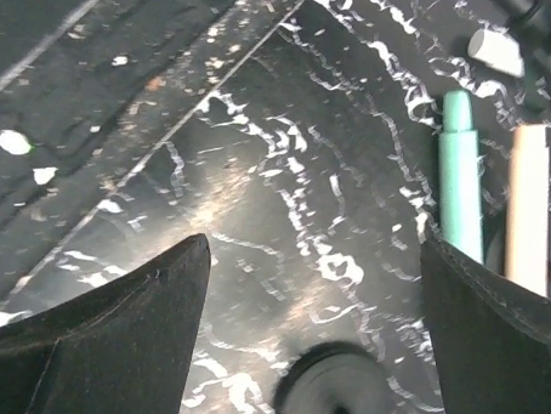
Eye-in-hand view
How far off is the spot at 159,55 from whoever took this picture?
13.9 in

Kindly provide the distance between the spot at 375,123 and the spot at 1,301.
12.3 in

So how far away from us is the spot at 1,301 in this picture?
13.8 in

The spot at 157,114 from the spot at 296,151, distance?
4.4 in

Which of these two is further from the camera: the spot at 437,179, the spot at 157,114?
the spot at 437,179

